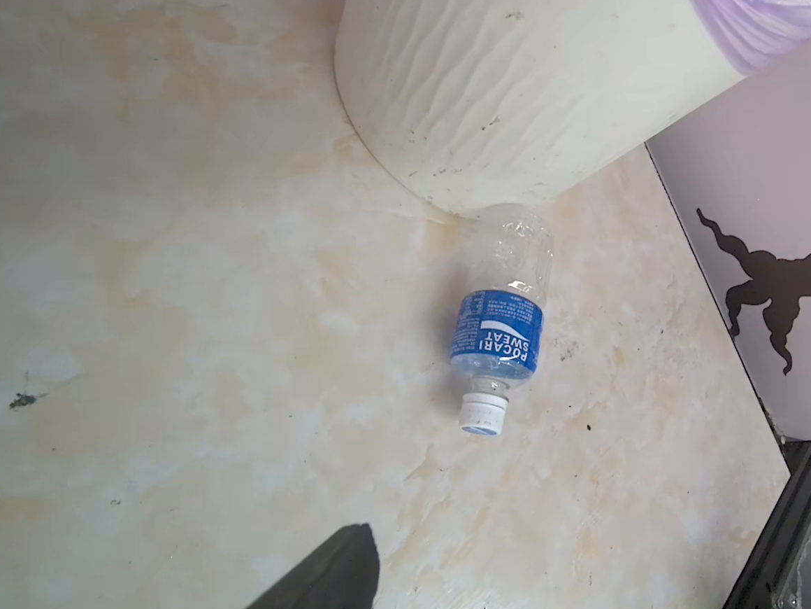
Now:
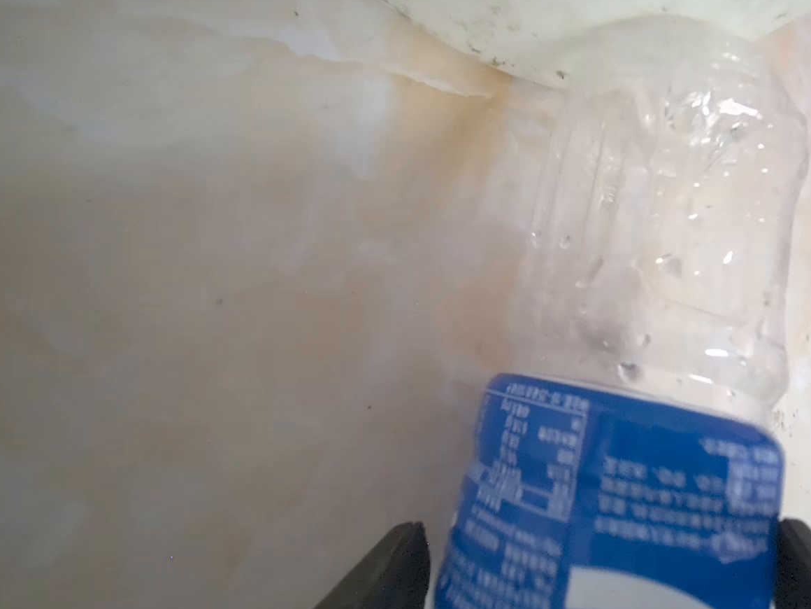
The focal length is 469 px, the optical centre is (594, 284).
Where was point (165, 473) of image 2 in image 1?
[377, 320]
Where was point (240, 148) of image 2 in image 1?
[390, 241]
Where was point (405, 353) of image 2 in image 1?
[433, 299]
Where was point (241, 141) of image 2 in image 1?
[390, 239]
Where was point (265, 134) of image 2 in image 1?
[396, 237]
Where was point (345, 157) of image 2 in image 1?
[415, 243]
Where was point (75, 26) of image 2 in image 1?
[356, 213]
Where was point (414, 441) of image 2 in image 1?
[436, 324]
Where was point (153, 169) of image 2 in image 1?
[372, 246]
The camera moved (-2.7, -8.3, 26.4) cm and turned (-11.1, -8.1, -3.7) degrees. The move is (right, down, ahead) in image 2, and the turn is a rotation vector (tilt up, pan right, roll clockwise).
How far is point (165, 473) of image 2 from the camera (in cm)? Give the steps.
Same point in image 1: (377, 320)
Lens distortion: small, but non-square pixels can throw off triangulation
Estimated depth ~ 8.4 cm
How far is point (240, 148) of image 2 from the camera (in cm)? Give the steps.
Same point in image 1: (390, 241)
Lens distortion: small, but non-square pixels can throw off triangulation
Estimated depth ~ 9.4 cm
